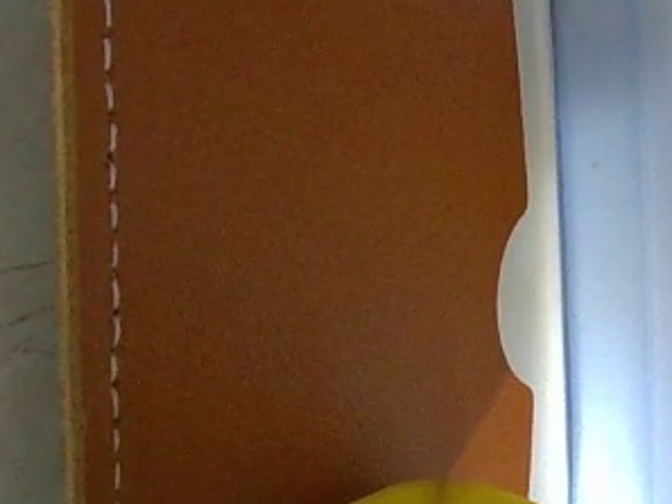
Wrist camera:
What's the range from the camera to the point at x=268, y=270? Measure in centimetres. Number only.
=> 8.2
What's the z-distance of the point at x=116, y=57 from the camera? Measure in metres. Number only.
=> 0.071
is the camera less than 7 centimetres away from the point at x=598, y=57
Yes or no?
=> No
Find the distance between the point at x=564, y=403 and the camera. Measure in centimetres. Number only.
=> 12.1
